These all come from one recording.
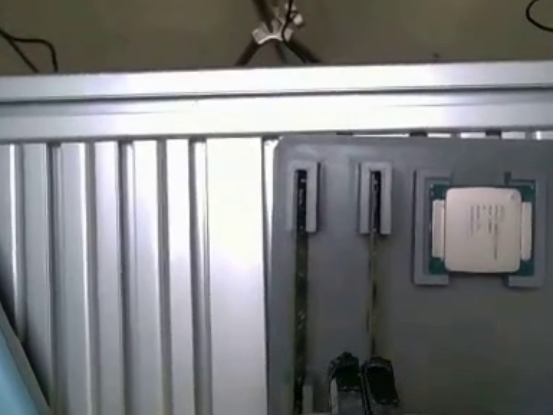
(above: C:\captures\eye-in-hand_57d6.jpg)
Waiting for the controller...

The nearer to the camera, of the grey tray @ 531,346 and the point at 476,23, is the grey tray @ 531,346.
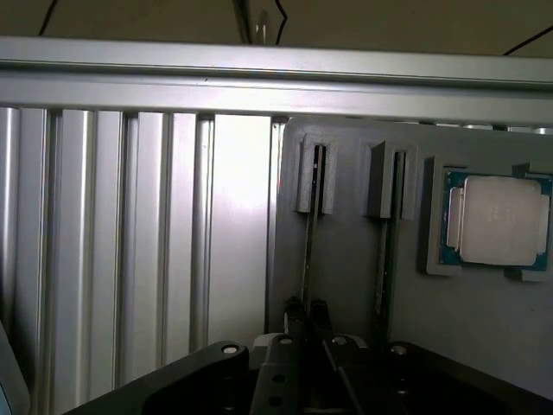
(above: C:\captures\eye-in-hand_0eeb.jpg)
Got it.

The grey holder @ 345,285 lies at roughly 17.3 cm from the camera.
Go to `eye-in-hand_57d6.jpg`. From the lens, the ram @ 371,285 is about 28.8 cm away.
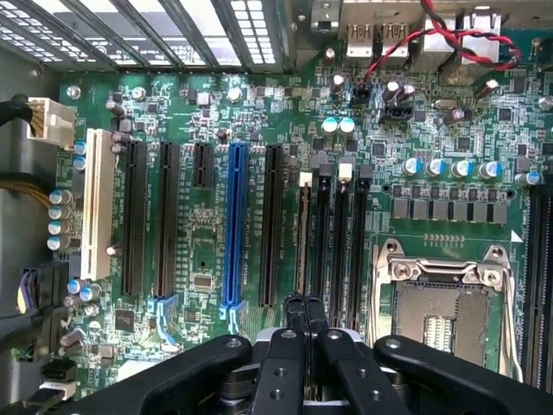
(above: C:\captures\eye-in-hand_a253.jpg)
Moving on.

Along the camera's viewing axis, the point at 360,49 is 17.5 cm out.
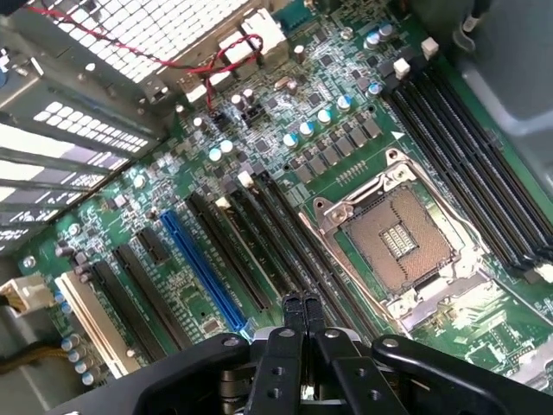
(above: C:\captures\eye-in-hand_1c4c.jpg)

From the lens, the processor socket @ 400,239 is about 21.6 cm away.
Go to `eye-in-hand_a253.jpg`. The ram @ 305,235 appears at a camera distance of 18.9 cm.
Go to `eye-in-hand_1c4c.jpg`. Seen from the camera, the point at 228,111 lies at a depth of 22.7 cm.
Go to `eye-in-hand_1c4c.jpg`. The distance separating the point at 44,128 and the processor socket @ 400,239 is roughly 20.1 cm.
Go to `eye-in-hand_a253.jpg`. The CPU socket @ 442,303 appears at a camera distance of 18.5 cm.
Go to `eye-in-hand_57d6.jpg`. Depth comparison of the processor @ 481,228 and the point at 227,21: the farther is the point at 227,21.
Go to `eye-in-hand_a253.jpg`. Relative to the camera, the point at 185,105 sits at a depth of 20.0 cm.
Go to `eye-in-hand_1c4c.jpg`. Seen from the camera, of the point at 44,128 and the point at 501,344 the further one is the point at 501,344.
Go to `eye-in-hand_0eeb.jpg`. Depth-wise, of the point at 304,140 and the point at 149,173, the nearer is the point at 304,140.
